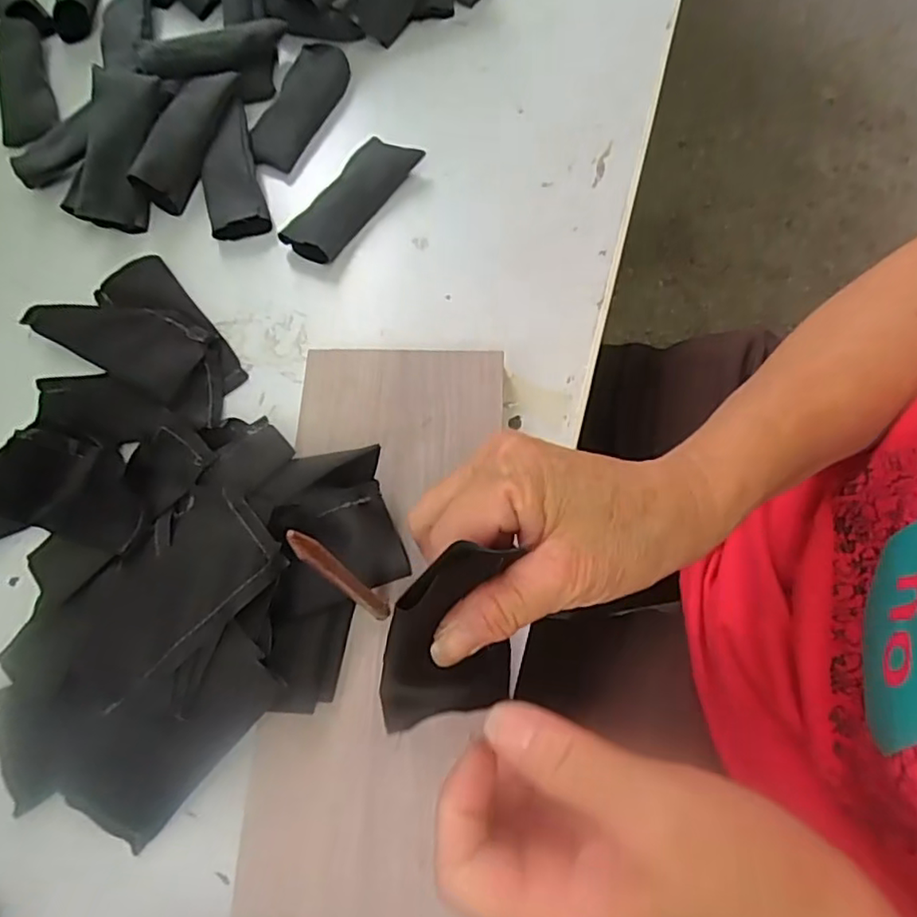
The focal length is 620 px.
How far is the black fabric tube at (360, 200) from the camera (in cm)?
42.0
